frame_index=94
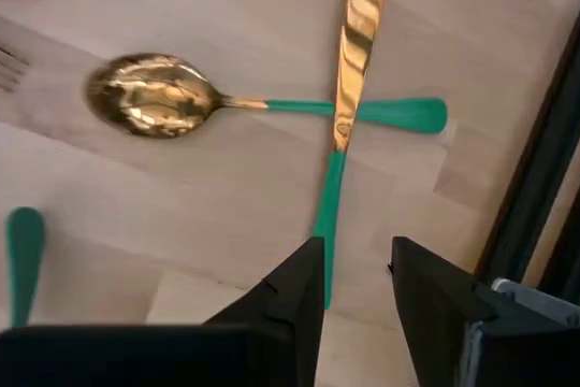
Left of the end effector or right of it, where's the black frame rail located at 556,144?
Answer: right
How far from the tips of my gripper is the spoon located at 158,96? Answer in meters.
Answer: about 0.141 metres
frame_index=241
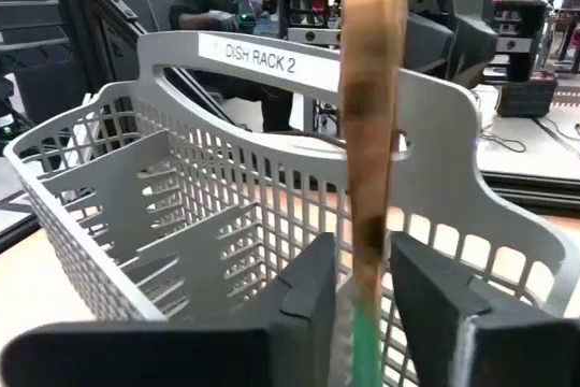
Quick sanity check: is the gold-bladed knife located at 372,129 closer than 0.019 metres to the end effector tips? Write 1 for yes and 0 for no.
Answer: 0
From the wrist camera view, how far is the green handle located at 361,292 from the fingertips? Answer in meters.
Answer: about 0.013 metres
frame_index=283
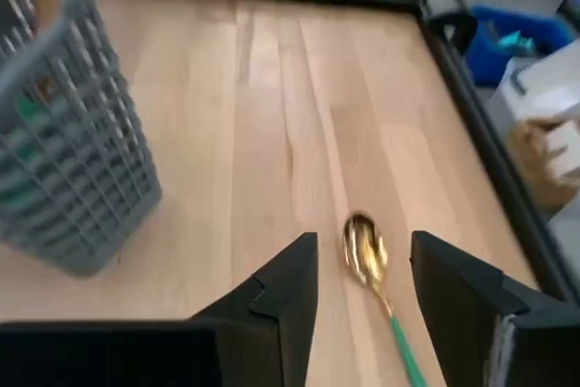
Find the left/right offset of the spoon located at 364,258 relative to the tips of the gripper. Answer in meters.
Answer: 0.016 metres to the right
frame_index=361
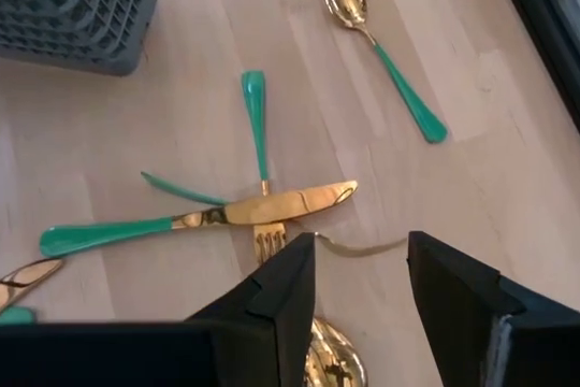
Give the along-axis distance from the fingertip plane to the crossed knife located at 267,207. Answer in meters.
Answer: about 0.129 metres
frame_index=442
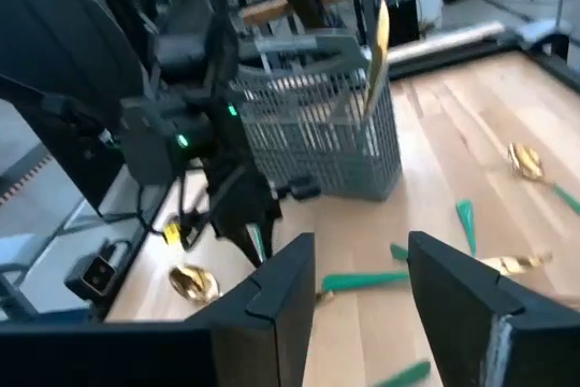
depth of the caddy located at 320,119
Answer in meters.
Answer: about 0.435 metres
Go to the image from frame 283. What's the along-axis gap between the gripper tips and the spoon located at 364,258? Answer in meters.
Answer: about 0.131 metres
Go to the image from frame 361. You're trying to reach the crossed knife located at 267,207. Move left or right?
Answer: left
